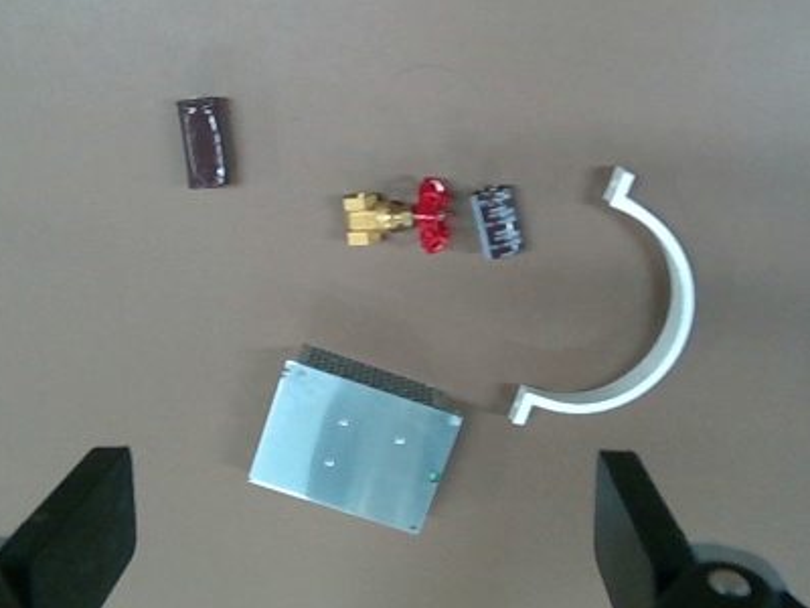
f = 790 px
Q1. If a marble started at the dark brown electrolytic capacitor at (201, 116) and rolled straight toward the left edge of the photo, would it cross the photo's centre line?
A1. No.

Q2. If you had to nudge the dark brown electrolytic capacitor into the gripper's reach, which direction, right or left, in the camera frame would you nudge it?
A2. Right.

